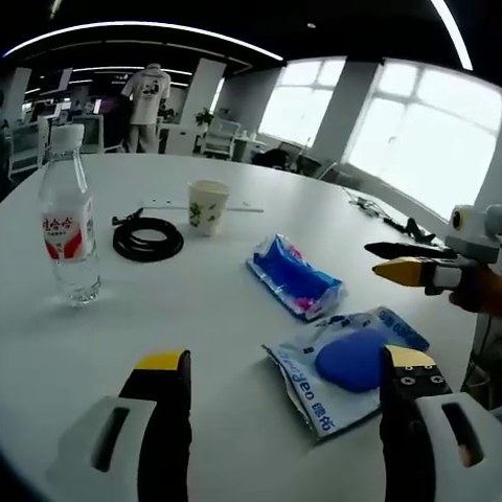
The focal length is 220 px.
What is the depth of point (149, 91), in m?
1.505
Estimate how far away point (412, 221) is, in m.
0.969
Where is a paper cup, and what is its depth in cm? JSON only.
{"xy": [209, 194], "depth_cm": 31.4}
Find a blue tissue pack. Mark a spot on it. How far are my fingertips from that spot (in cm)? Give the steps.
Where the fingertips would meet: at (274, 343), depth ≈ 12.4 cm
Blue tissue pack: at (310, 293), depth ≈ 28.8 cm
Forward = object depth − fingertip depth = 28.8 − 12.4 = 16.4 cm
Right of the fingertips ≈ 4.3 cm
Down from the fingertips ≈ -0.4 cm
Total distance = √(forward² + right² + down²) = √(16.4² + 4.3² + (-0.4)²) = 17.0 cm
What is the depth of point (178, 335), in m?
0.191
